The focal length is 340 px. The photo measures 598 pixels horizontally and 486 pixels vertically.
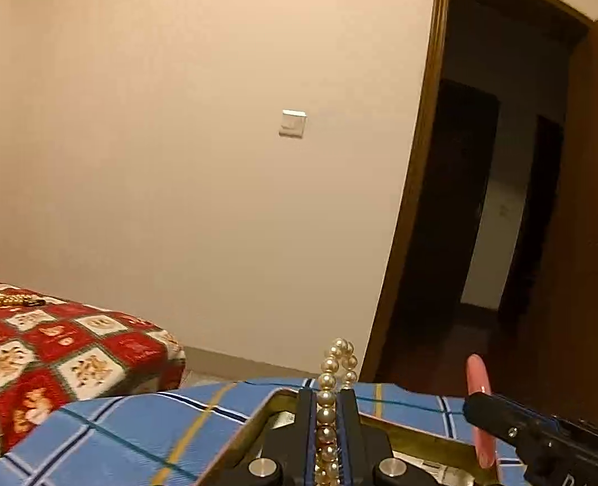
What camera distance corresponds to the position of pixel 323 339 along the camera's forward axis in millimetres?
1329

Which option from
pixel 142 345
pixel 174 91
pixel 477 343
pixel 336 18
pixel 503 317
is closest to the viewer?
pixel 142 345

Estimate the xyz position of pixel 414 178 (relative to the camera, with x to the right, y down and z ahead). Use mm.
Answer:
(414, -247, 1200)

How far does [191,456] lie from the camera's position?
219mm

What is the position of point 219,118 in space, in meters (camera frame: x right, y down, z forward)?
(-0.299, -0.481, 1.228)

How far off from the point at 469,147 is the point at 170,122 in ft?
7.78

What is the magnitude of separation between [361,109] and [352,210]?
382mm

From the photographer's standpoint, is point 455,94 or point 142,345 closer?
point 142,345

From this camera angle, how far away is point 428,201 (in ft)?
8.81

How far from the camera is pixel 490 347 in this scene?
2368 millimetres

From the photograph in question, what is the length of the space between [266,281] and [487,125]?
8.026 ft

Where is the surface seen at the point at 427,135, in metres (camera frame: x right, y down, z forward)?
(0.459, -0.416, 1.172)

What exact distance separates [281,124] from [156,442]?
1158 mm

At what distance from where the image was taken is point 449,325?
2683mm

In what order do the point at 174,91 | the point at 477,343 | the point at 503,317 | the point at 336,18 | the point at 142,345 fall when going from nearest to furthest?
the point at 142,345
the point at 336,18
the point at 174,91
the point at 477,343
the point at 503,317

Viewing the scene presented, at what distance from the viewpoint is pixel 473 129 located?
2.57 metres

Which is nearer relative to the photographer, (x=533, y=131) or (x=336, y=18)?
(x=336, y=18)

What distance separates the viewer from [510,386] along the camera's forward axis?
1374 mm

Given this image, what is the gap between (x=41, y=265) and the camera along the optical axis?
4.517ft

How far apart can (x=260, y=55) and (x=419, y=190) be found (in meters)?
0.79

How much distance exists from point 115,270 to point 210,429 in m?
1.31

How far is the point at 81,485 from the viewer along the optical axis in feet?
0.52

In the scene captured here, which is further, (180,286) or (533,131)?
(533,131)
